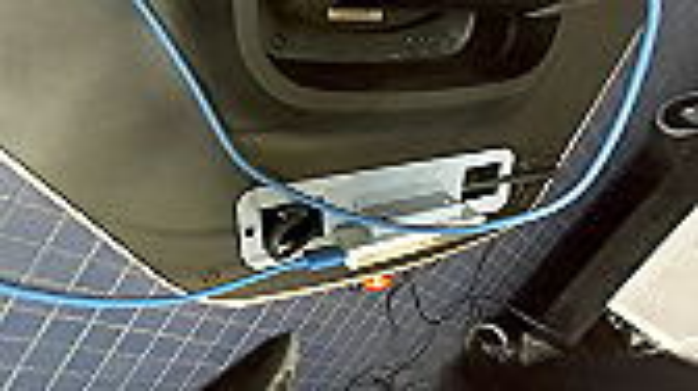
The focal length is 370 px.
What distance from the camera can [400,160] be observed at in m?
0.253

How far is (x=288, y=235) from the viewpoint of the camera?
9.11 inches

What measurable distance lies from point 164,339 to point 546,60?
25.74 inches

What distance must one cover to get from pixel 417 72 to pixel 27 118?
21.2cm

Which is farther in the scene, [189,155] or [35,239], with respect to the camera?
[35,239]

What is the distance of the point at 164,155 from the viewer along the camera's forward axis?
0.609ft

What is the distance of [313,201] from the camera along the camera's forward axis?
0.191m

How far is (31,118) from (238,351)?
2.082 feet

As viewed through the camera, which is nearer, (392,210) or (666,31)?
(392,210)

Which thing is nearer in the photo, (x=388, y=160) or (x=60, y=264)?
(x=388, y=160)

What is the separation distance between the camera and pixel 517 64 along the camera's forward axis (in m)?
0.252

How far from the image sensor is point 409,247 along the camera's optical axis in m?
0.240

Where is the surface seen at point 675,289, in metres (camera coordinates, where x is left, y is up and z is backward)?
(-0.702, -0.177, -0.781)

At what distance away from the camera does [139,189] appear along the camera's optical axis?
0.186 m

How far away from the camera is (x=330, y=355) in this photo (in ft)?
2.710

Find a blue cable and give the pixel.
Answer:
(309, 201)

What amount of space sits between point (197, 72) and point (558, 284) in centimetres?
125.1

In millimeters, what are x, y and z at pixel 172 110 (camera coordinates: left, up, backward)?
(82, 46, -179)
